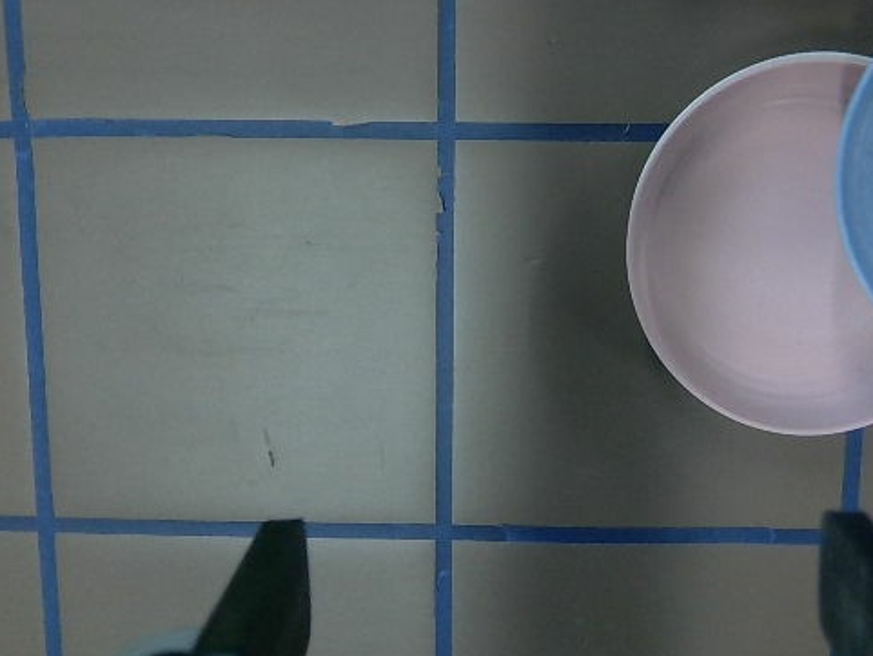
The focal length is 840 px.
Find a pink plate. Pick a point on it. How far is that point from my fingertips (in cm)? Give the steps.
Where the fingertips would meet: at (558, 534), depth ≈ 16.0 cm
Pink plate: at (755, 315), depth ≈ 48.0 cm
Ahead = object depth - fingertip depth = 48.0 - 16.0 = 32.0 cm
Right of the fingertips ≈ 13.7 cm
Down from the fingertips ≈ -1.0 cm
Total distance = sqrt(ahead^2 + right^2 + down^2) = sqrt(32.0^2 + 13.7^2 + (-1.0)^2) = 34.8 cm
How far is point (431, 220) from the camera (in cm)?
48.2
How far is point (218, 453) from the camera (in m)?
0.503
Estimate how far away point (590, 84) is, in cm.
47.0
